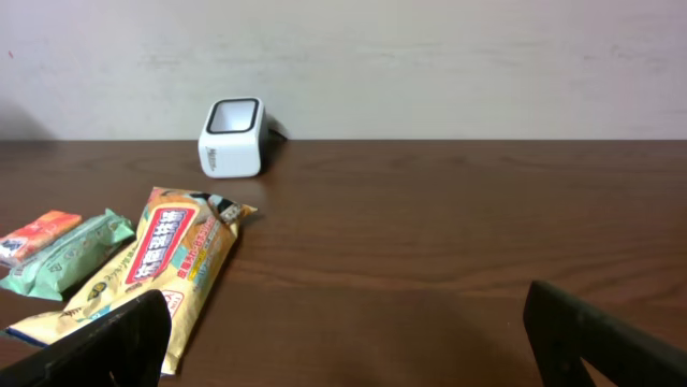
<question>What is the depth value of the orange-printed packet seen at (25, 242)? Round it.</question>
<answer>About 14 inches</answer>
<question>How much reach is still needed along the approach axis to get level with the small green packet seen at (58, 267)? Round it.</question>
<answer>About 7 inches</answer>
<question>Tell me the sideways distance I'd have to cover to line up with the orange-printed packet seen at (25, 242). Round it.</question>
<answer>Left: 13 inches</answer>
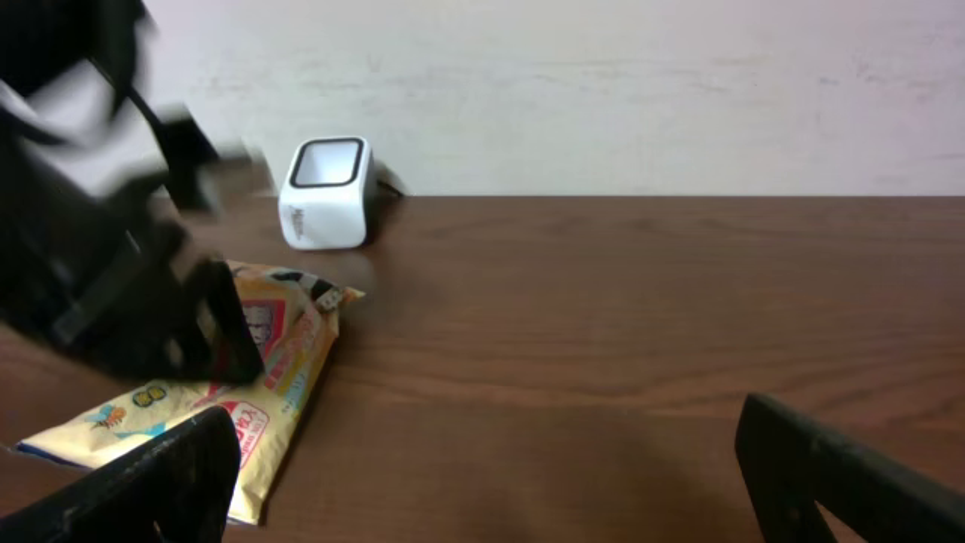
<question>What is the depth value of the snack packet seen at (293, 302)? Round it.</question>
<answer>About 14 inches</answer>
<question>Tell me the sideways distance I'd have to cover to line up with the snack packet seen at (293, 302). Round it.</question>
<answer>Left: 5 inches</answer>
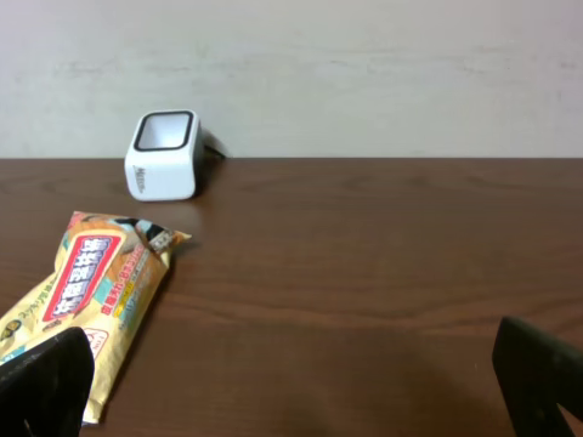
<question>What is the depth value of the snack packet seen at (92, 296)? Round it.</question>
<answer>About 12 inches</answer>
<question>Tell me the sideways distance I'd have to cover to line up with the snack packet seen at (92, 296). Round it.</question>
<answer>Left: 6 inches</answer>
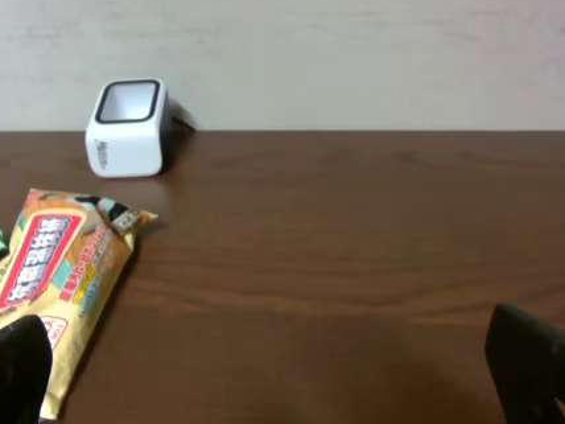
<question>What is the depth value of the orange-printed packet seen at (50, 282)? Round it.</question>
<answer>About 12 inches</answer>
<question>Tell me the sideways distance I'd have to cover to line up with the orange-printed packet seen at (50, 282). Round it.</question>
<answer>Left: 6 inches</answer>
